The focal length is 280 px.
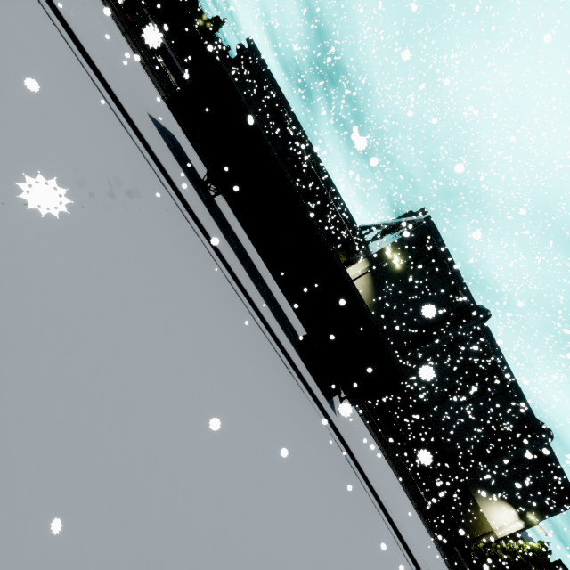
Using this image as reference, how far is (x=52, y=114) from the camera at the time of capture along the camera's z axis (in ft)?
18.8

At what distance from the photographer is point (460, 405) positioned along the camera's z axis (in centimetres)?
3453

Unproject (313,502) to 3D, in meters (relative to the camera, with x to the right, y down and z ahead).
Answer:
(0.67, 5.23, 6.85)

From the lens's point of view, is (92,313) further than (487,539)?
No

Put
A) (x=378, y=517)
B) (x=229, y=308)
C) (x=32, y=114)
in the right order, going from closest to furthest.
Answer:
(x=32, y=114), (x=229, y=308), (x=378, y=517)

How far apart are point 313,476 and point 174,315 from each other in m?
5.78

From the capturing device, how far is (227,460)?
480cm

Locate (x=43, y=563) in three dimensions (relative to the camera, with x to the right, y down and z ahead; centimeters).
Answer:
(-185, 213, 218)

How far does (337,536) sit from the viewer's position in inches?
277

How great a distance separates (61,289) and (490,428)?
45.7 metres

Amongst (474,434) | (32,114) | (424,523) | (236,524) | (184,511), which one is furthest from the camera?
(474,434)

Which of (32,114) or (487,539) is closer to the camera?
(32,114)

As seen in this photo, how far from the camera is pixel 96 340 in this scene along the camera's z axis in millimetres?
3719

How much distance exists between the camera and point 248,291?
10.7 m

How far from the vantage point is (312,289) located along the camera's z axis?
12.3 metres

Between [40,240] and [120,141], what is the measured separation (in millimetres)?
5855

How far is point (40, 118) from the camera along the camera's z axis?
5.27m

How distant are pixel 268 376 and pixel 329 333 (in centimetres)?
457

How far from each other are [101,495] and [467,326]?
3544 centimetres

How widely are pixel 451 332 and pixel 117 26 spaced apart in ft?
124

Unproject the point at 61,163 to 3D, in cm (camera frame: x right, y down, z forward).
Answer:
(-400, -218, 511)

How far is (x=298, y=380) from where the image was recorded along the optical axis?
11.3 m

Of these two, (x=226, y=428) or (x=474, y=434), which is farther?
(x=474, y=434)
